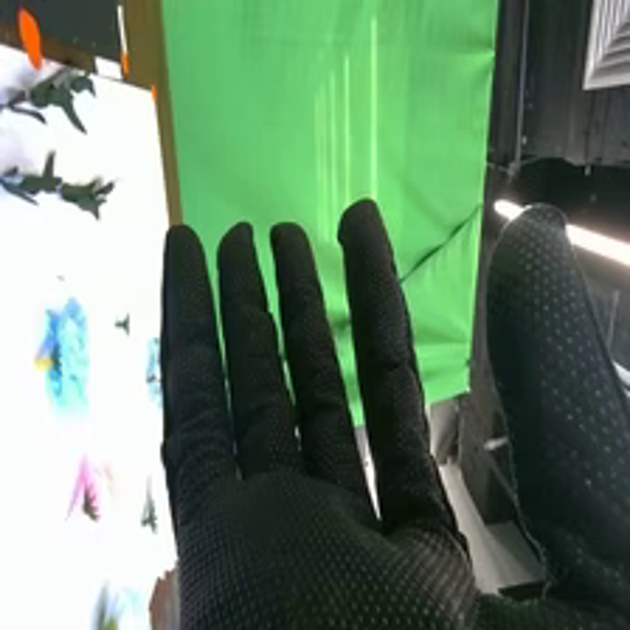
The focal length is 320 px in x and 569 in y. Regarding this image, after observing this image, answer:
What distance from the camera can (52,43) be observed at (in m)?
0.228

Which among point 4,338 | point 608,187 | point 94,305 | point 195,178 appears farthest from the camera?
point 608,187

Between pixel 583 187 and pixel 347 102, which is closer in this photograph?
pixel 347 102

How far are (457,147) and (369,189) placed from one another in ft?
1.314

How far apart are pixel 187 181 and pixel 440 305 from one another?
116.6cm

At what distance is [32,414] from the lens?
0.660ft

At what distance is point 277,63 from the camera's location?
123.3 centimetres

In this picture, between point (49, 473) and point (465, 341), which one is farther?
point (465, 341)

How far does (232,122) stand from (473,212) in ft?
3.599

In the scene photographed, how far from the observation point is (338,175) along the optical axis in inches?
52.22

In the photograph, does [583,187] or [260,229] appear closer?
[260,229]

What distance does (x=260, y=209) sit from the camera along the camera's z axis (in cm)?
131.2

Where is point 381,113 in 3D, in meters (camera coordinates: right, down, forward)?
(0.259, -0.460, 1.303)

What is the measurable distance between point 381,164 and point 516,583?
2861mm

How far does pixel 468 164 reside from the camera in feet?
4.596

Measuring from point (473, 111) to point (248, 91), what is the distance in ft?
3.096

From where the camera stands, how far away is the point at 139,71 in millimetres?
355

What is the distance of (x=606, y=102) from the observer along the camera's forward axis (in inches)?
72.76

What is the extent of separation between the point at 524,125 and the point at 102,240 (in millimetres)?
2825

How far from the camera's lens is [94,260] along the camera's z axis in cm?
26.6

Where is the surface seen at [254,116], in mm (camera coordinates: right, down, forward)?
(-251, -436, 1252)

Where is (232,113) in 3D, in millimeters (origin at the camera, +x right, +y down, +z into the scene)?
(-337, -439, 1241)

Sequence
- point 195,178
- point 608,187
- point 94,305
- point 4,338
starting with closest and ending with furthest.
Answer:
1. point 4,338
2. point 94,305
3. point 195,178
4. point 608,187
